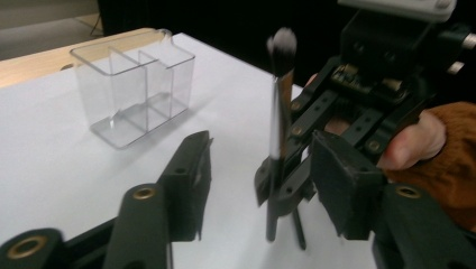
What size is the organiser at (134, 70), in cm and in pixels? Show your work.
Real size ≈ 13.4 cm
Edge pixels: (82, 102), (192, 74)
Apparent size = √((192 − 82)² + (102 − 74)²) = 114 px
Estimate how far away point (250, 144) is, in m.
0.35
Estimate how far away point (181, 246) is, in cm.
22.4
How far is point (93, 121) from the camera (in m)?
0.28
